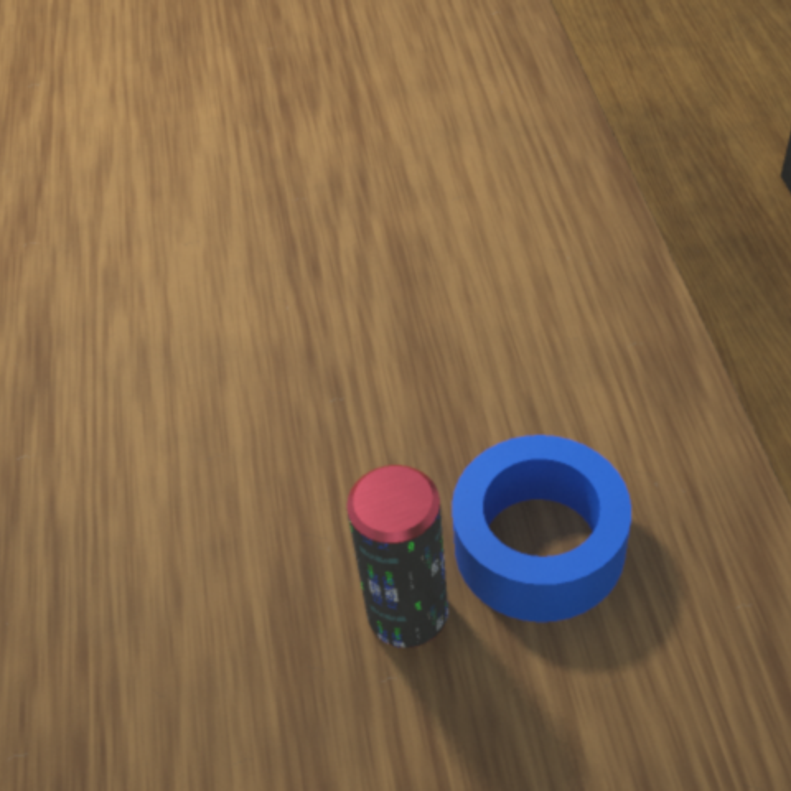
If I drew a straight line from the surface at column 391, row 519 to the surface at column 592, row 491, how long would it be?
17.4 centimetres
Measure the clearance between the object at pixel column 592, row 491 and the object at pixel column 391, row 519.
1.7 centimetres
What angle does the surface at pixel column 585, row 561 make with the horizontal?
0°
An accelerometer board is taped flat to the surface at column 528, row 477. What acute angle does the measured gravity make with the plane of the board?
0°
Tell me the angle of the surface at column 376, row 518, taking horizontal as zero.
1°
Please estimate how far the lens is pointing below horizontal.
51°
